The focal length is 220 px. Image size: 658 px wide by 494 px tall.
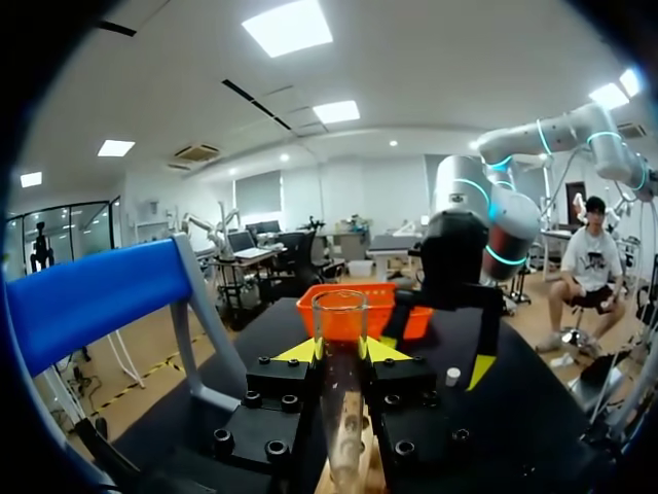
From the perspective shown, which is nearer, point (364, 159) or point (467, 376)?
point (467, 376)

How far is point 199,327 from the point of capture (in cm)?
202.1

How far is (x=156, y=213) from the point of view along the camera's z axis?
322.5 centimetres

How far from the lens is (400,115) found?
280.5cm

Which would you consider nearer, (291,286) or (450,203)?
(450,203)

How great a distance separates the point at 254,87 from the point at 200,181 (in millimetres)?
3793

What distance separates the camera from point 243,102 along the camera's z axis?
6.524ft

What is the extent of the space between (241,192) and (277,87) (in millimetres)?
4206

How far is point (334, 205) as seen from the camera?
5125mm

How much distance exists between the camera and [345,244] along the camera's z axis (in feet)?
12.97

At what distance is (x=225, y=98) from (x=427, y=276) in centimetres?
282.8

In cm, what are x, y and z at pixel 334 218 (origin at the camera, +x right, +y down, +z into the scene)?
(-12.8, -93.3, 517.4)

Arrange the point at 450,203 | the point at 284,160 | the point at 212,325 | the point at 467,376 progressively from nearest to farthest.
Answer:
the point at 212,325 → the point at 450,203 → the point at 467,376 → the point at 284,160

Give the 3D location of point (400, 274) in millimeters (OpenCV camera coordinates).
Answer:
(750, 205, 2642)

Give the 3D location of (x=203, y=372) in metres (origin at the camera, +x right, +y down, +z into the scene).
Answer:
(-0.275, 0.229, 0.331)

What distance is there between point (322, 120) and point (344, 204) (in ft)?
7.73

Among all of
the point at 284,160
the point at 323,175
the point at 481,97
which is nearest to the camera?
the point at 481,97

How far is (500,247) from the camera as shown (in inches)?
11.80

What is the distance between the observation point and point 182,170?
3.58 meters

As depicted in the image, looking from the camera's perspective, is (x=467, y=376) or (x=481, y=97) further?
(x=481, y=97)

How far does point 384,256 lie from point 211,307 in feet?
5.29

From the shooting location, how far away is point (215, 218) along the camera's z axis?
5016 millimetres

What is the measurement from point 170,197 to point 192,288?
16.707ft
